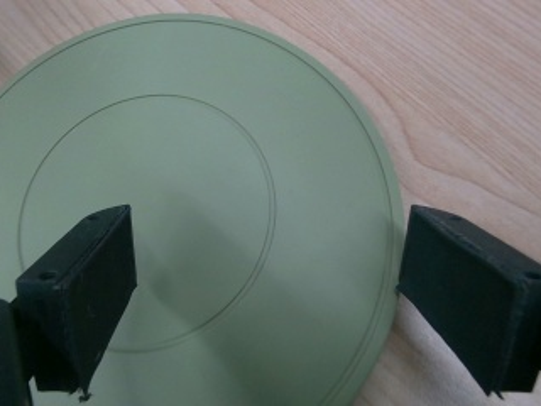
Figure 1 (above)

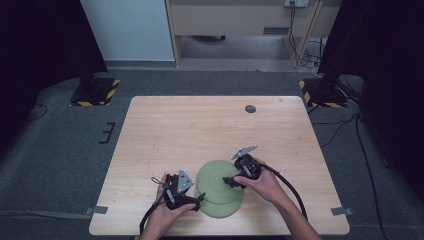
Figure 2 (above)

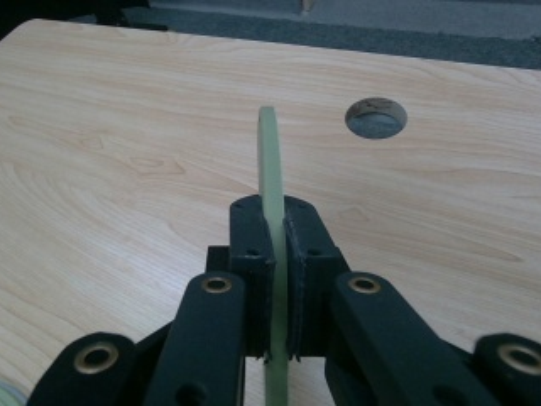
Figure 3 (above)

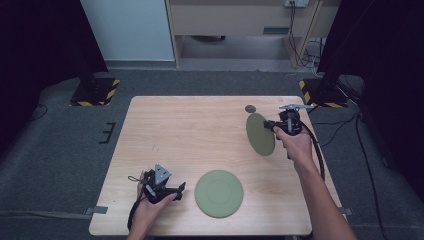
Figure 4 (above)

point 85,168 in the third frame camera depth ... 0.332 m.
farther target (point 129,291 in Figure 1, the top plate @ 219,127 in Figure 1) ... The top plate @ 219,127 in Figure 1.
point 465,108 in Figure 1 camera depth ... 0.137 m.
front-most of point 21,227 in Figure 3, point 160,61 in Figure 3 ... Point 21,227 in Figure 3.
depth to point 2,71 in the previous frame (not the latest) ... 0.452 m.
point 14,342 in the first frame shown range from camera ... 0.051 m.
